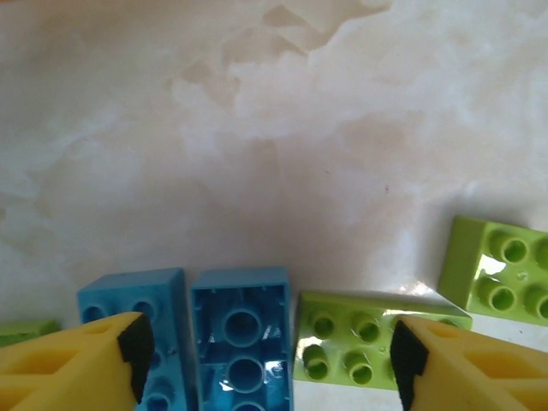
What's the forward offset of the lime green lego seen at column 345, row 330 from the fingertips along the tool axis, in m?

~0.022 m

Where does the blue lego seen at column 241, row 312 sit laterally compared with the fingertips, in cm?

Left 1.0 cm

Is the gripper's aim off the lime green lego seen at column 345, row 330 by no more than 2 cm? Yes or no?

No

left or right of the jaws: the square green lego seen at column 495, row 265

Right

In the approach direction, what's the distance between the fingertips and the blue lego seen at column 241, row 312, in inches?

~0.7 in

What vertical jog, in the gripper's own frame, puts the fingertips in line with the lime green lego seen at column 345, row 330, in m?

Down 0.022 m

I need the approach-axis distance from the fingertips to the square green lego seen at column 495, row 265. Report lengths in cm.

~2.3 cm

